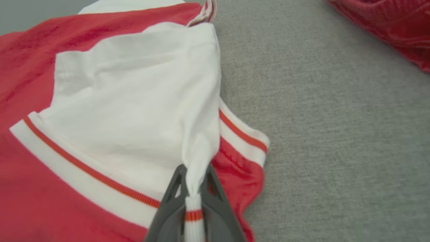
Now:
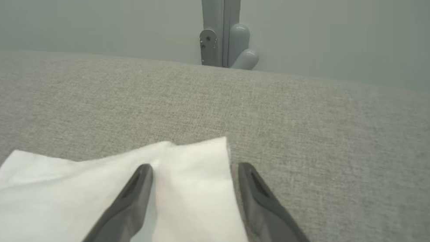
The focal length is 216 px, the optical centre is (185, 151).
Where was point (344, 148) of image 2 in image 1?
out of view
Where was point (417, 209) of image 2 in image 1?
out of view
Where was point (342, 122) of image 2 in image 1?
out of view
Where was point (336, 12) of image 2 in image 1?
out of view
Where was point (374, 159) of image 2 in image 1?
out of view
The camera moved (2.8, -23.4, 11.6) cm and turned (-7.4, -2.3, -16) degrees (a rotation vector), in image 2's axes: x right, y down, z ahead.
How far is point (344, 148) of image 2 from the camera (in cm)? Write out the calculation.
In image 1: out of view, so can't triangulate
Estimated depth ≈ 14.1 cm
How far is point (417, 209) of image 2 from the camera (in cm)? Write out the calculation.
In image 1: out of view, so can't triangulate
Estimated depth ≈ 11.4 cm
